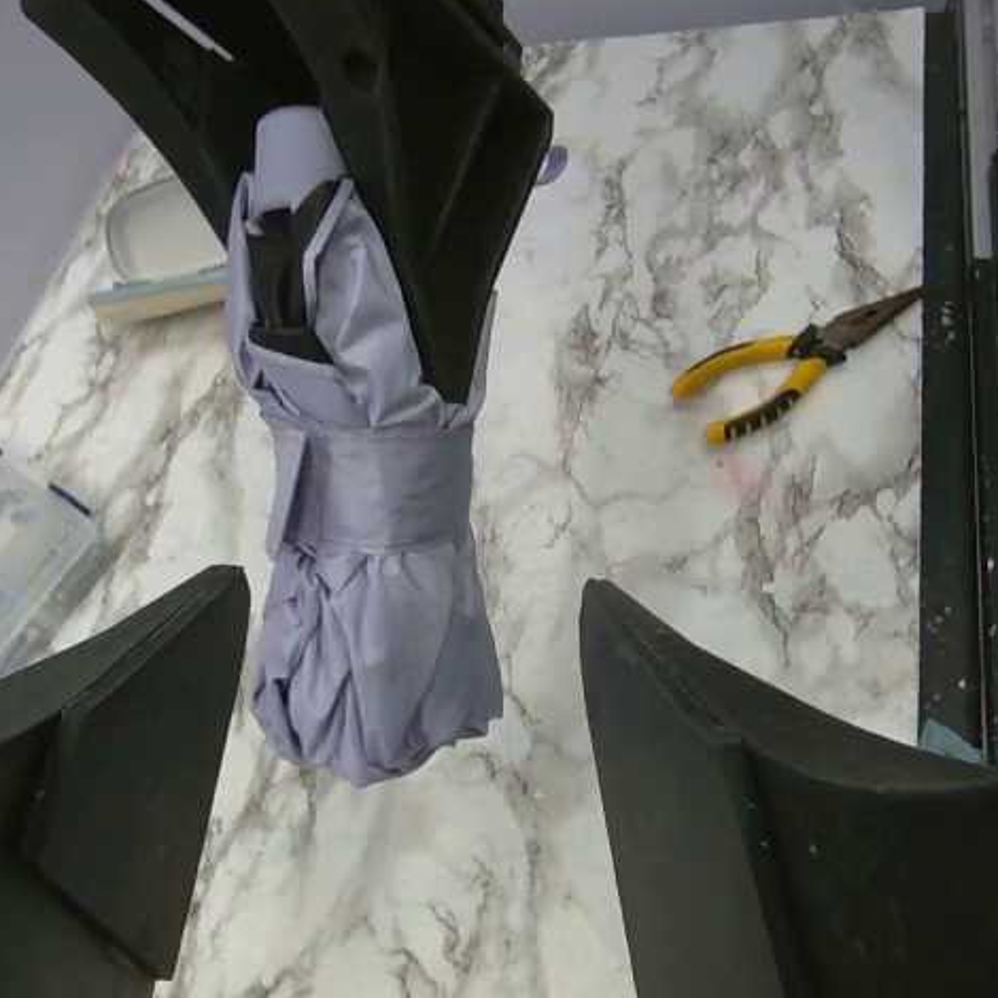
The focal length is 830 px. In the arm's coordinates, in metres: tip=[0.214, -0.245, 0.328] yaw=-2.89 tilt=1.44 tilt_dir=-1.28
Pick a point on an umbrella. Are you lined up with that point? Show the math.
Umbrella: pixel (376, 652)
Going straight down, the gripper lands at: (608, 862)
Error right in the image ≈ -0.022 m
Error up in the image ≈ 0.010 m
Image right, in the arm's axes = (cos(yaw), sin(yaw)) = (cos(-2.89), sin(-2.89)) = (-0.969, -0.249)
Image up, in the arm's axes = (-sin(yaw), cos(yaw)) = (0.249, -0.969)
Move = error right × image right + error up × image up = -0.022 × (-0.969, -0.249) + 0.010 × (0.249, -0.969) = (0.024, -0.004) m
New position = tip + move = (0.214, -0.245) + (0.024, -0.004) = (0.238, -0.249) m
Distance to move = √(0.024² + (-0.004)²) = 0.024 m
Lined up (within 0.02 m)? 0.024 ≥ 0.02, so no
